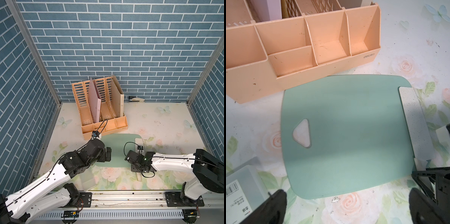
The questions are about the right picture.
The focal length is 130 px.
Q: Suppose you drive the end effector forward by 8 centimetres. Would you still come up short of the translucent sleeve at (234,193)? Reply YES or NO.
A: NO.
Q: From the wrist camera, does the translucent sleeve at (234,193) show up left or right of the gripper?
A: Left for the translucent sleeve at (234,193).
